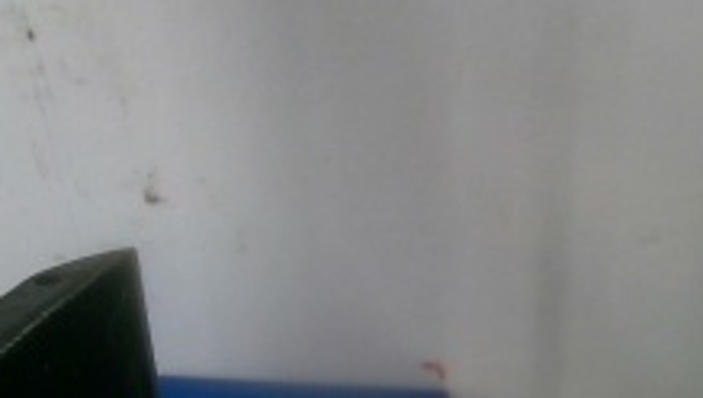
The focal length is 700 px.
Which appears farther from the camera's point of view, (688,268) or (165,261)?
(165,261)

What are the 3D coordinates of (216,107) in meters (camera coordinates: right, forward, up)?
(-0.050, 0.275, 0.034)

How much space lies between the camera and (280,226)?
282 millimetres

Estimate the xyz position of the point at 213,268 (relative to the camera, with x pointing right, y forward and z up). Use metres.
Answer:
(-0.057, 0.297, -0.029)

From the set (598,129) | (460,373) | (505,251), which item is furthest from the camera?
(460,373)

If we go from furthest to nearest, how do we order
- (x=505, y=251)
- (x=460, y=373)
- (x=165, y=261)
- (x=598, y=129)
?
(x=165, y=261), (x=460, y=373), (x=505, y=251), (x=598, y=129)

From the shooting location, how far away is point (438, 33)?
0.24 metres

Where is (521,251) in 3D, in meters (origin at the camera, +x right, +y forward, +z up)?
(0.065, 0.258, -0.020)

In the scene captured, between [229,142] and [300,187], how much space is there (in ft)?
0.10

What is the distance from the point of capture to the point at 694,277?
24.3cm

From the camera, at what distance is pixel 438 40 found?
24.3 cm

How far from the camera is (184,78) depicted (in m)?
0.27

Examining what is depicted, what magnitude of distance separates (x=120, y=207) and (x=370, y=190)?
108 mm

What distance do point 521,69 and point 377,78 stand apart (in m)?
0.05

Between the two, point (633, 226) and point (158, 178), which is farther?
point (158, 178)

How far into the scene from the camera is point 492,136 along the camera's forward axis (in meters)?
0.25

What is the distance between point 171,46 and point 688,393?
0.24 metres

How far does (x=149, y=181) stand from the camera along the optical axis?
0.29 metres

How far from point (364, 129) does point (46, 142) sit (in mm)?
135

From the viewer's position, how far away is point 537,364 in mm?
271

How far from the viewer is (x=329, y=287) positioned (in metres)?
0.28

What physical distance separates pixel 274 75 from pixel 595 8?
0.12 m

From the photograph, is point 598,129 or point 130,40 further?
point 130,40
